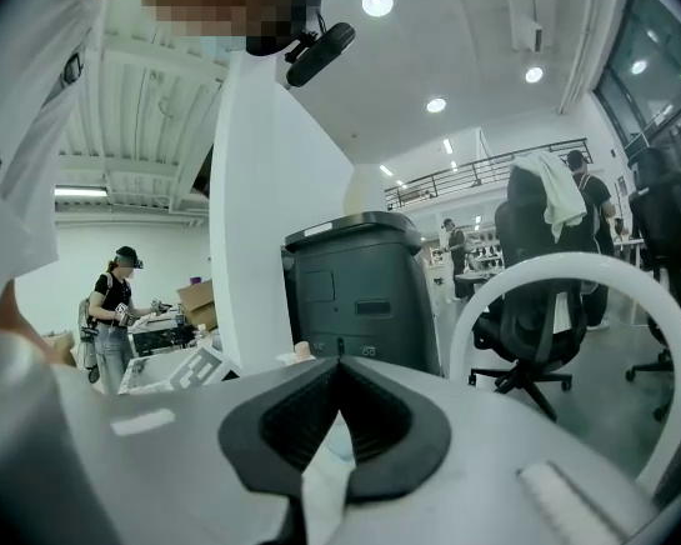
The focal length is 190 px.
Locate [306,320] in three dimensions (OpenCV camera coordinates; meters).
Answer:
(-0.145, 0.208, 0.797)

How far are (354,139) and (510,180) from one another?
6.16m

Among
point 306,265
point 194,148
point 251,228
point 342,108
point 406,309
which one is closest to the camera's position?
point 406,309

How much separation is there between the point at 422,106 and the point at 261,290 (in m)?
6.16

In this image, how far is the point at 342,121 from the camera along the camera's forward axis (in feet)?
15.00

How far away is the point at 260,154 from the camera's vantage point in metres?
0.71

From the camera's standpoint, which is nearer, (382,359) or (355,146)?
(382,359)

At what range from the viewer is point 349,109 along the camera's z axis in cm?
412.9

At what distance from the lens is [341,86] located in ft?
11.20

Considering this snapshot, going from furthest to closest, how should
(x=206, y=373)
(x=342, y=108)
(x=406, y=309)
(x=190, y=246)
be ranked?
(x=342, y=108)
(x=190, y=246)
(x=406, y=309)
(x=206, y=373)

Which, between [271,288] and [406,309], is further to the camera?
[271,288]

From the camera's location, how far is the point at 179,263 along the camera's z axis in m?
3.06

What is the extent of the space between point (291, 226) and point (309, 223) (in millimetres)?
279

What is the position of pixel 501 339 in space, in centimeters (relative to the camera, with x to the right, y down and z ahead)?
(66.1, 28.4, 62.2)

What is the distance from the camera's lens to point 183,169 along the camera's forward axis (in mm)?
1754

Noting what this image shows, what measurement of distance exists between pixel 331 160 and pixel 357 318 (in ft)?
8.97

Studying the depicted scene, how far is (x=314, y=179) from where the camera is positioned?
86.53 inches

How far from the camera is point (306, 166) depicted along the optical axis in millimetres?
2119

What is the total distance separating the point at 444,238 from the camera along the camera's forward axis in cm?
480.8

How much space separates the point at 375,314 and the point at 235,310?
1.569ft

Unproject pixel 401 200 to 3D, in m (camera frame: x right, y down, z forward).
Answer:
(2.005, -2.336, 5.760)

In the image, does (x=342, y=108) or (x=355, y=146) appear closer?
(x=342, y=108)

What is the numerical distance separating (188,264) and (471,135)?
8038mm
